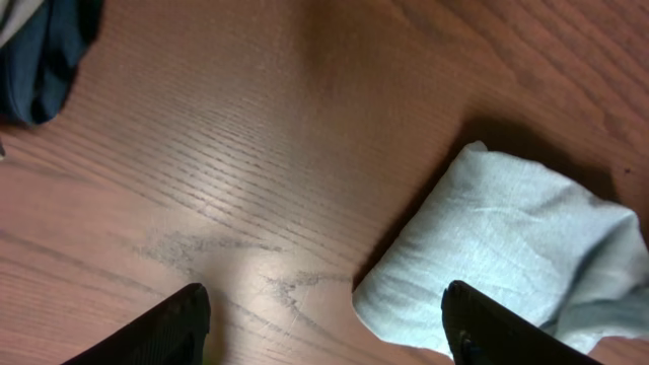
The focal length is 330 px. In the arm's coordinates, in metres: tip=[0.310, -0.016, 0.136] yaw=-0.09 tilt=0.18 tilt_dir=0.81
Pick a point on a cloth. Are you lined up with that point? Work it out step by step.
Cloth: at (510, 231)
Spot straight below the gripper: (303, 165)
Gap right in the picture ≈ 0.134 m
Gap up in the picture ≈ -0.035 m
Picture right, in the arm's axes = (cos(yaw), sin(yaw)) = (cos(-0.09), sin(-0.09)) = (0.996, -0.090)
Picture up, in the arm's axes = (-sin(yaw), cos(yaw)) = (0.090, 0.996)
Move = gap right * picture right + gap up * picture up = 0.134 * (0.996, -0.090) + (-0.035) * (0.090, 0.996) = (0.130, -0.047) m
New position = tip + move = (0.310, -0.016) + (0.130, -0.047) = (0.440, -0.063) m
Length of the move = sqrt(0.130^2 + (-0.047)^2) = 0.138 m
Lined up (within 0.02 m)? 0.138 >= 0.02, so no
